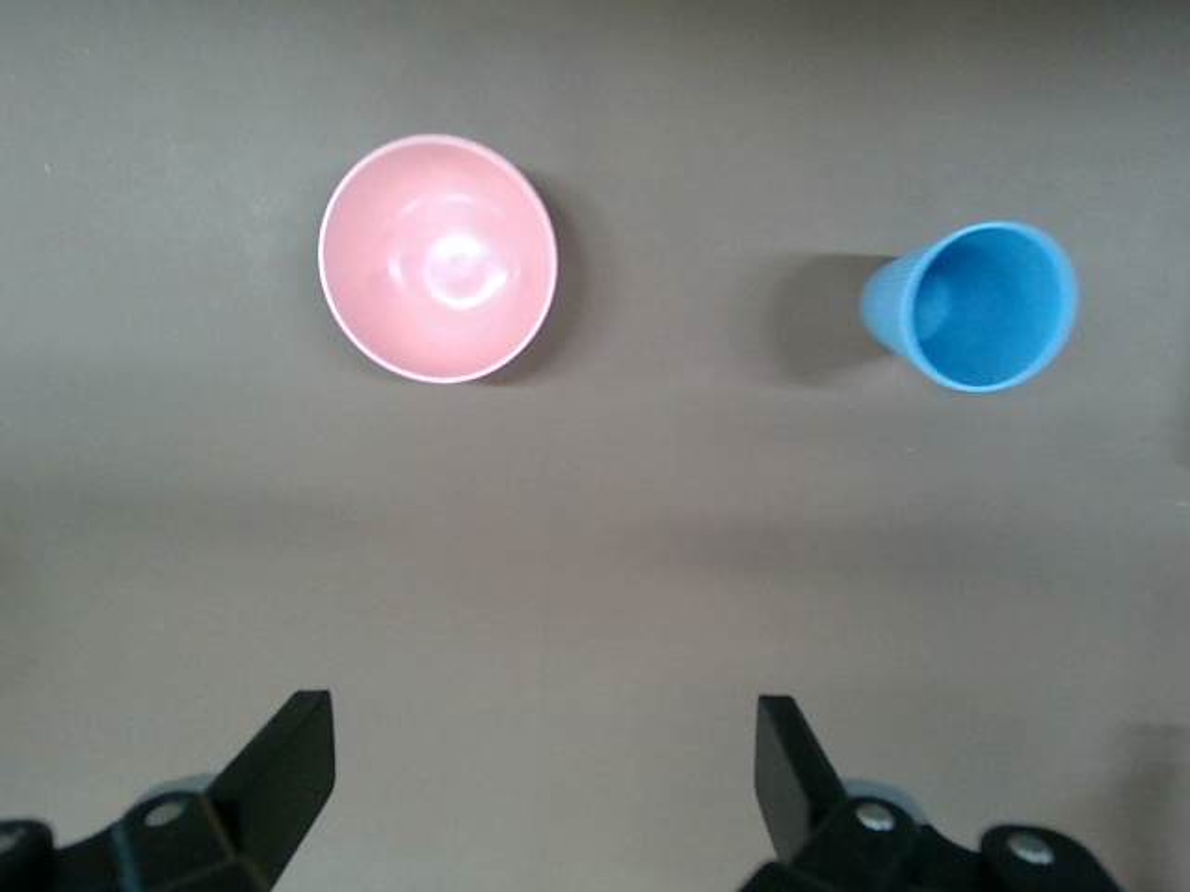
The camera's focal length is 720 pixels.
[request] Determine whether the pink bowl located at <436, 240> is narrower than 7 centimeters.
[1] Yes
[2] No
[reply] 2
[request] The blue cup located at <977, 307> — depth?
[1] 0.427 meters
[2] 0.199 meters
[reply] 1
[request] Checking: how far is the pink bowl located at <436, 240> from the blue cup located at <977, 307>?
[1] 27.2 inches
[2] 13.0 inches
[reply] 2
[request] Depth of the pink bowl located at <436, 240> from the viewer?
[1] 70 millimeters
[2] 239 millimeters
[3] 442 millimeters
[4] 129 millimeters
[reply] 3
